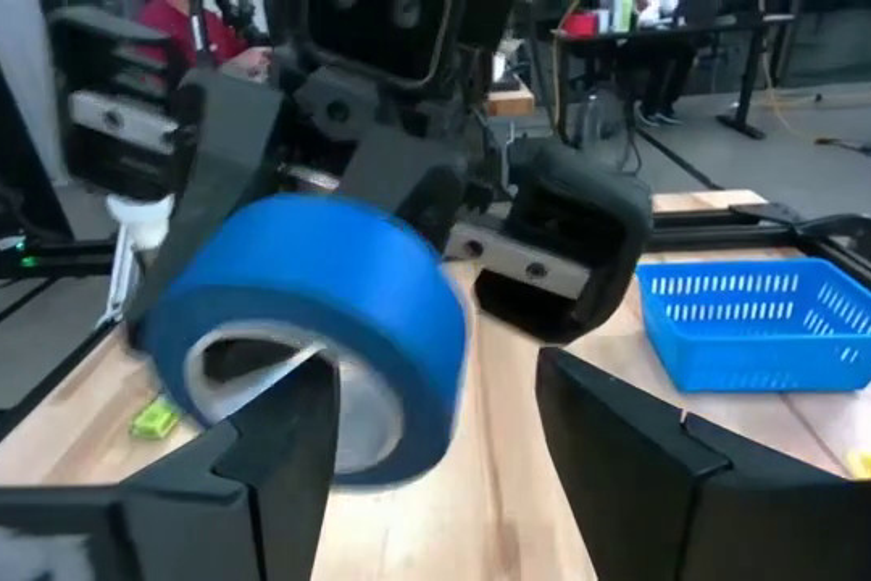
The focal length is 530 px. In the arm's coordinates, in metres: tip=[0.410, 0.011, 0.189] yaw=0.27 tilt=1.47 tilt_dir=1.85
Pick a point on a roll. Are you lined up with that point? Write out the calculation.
Roll: pixel (310, 342)
Spot straight below the gripper: below the image
Error right in the image ≈ -0.022 m
Error up in the image ≈ -0.017 m (measured parallel to the ground, though from here the point appears above the landing spot)
Image right, in the arm's axes = (cos(yaw), sin(yaw)) = (cos(0.27), sin(0.27)) = (0.964, 0.267)
Image up, in the arm's axes = (-sin(yaw), cos(yaw)) = (-0.267, 0.964)
Move = error right · image right + error up · image up = -0.022 · (0.964, 0.267) + (-0.017) · (-0.267, 0.964) = (-0.017, -0.022) m
Target = tip + move = (0.410, 0.011) + (-0.017, -0.022) = (0.393, -0.011) m
Distance to move = √((-0.017)² + (-0.022)²) = 0.028 m
Lined up (within 0.02 m)? 0.028 ≥ 0.02, so no
